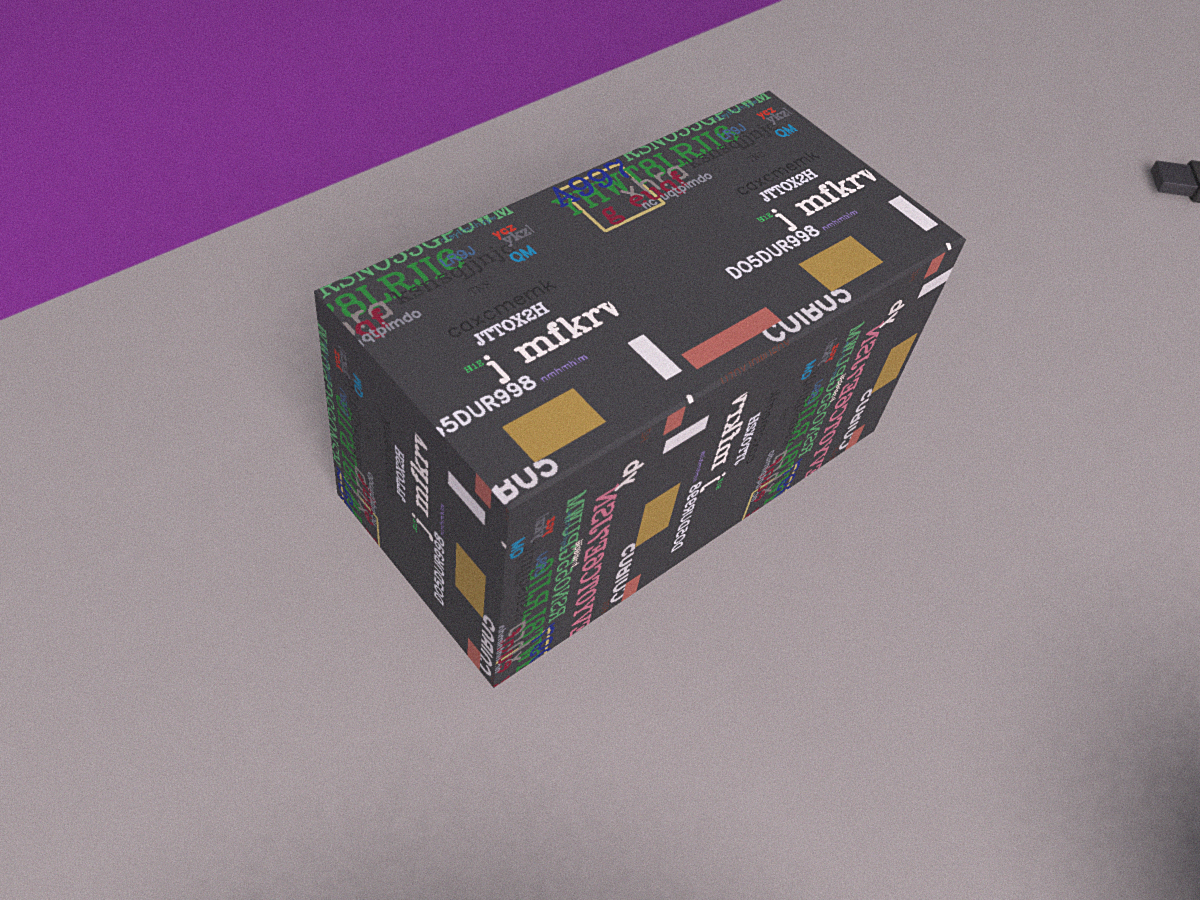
Of the box at (620,368) and the spot at pixel (962,83), which one is farther from the camera?
(a) the spot at pixel (962,83)
(b) the box at (620,368)
(a)
Could you figure out which of the spot at pixel (674,243) and the spot at pixel (607,154) is farther away?
(a) the spot at pixel (607,154)
(b) the spot at pixel (674,243)
(a)
how far away is the box at (620,368) from the plug at (1178,178)
(a) 13 cm
(b) 39 cm
(c) 27 cm
(d) 18 cm
(c)
Find the distance between the spot at pixel (962,83) and the spot at pixel (674,243).
(a) 10 cm
(b) 15 cm
(c) 23 cm
(c)
